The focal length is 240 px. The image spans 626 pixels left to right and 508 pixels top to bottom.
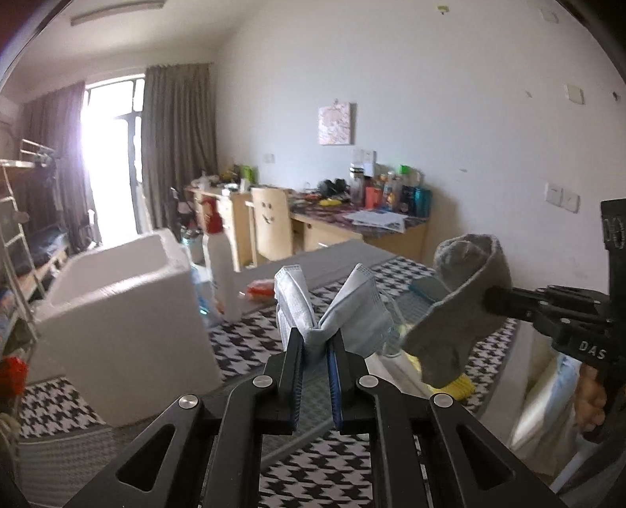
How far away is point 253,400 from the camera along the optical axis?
0.216ft

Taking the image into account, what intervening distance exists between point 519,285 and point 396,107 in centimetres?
112.2

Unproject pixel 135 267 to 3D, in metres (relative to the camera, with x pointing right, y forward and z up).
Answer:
(-0.246, 0.272, -0.014)

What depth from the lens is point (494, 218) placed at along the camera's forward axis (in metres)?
0.895

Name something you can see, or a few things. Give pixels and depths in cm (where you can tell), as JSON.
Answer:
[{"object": "blue face mask", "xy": [332, 305]}, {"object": "white foam box", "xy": [127, 313], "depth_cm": 15.3}]

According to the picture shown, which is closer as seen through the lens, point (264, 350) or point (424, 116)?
point (264, 350)

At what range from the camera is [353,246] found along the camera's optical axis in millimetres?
704

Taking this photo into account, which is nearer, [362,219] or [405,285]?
[405,285]

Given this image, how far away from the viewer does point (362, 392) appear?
0.236 ft

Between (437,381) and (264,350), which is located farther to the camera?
(264,350)

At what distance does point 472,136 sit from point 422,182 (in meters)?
0.384

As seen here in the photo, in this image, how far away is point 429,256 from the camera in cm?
121.9

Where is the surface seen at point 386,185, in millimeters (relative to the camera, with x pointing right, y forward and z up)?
(393, 1241, 372)

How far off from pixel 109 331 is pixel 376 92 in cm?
156.2

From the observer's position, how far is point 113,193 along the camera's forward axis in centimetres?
255.1

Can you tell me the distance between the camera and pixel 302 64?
1.533 m

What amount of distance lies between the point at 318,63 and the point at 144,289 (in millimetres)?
1950

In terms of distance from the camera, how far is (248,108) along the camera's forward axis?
2.303 meters
